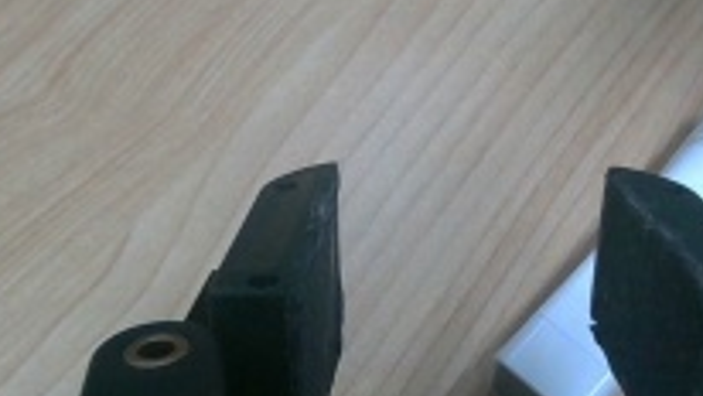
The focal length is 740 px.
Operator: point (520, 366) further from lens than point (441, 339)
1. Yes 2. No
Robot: 2
